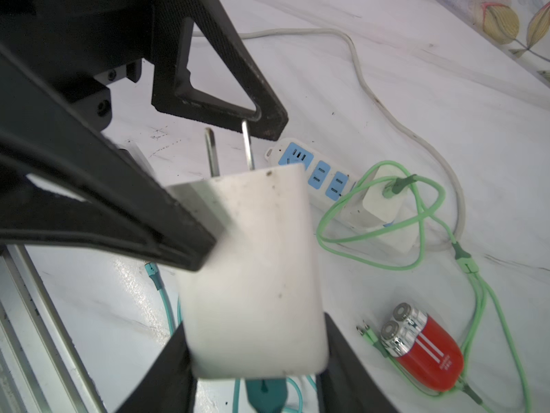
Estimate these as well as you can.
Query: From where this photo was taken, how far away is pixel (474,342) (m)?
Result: 0.286
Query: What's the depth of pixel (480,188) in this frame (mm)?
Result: 330
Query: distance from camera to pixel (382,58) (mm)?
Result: 365
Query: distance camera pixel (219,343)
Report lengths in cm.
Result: 6.6
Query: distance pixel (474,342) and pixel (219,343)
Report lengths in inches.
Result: 13.5
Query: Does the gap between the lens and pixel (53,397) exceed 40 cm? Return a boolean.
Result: False
